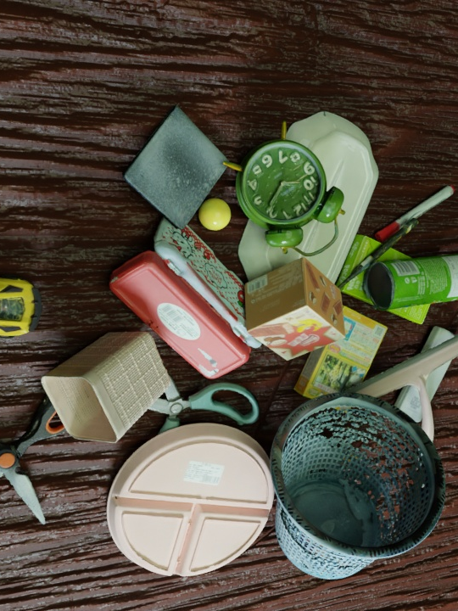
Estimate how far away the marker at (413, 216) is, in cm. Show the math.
Edges: (375, 239), (452, 187)
True size across the view ≈ 13.5 cm
Size in pixels = √((452 - 375)² + (239 - 187)²) = 93 px
Focal length ≈ 780 px
Depth = focal length · true size / size in pixels = 780 · 13.5 / 93 = 113.2 cm
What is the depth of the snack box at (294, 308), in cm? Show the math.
Edges: (247, 331), (341, 291)
True size across the view ≈ 13.0 cm
Size in pixels = √((341 - 247)² + (331 - 291)²) = 102 px
Depth = focal length · true size / size in pixels = 780 · 13.0 / 102 = 99.4 cm
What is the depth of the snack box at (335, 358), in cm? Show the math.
Edges: (352, 309), (308, 398)
True size across the view ≈ 14.2 cm
Size in pixels = √((352 - 308)² + (398 - 309)²) = 99 px
Depth = focal length · true size / size in pixels = 780 · 14.2 / 99 = 111.9 cm
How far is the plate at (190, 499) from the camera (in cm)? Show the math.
Edges: (106, 500), (273, 499)
True size across the view ≈ 22.2 cm
Size in pixels = √((273 - 106)² + (500 - 499)²) = 167 px
Depth = focal length · true size / size in pixels = 780 · 22.2 / 167 = 103.7 cm
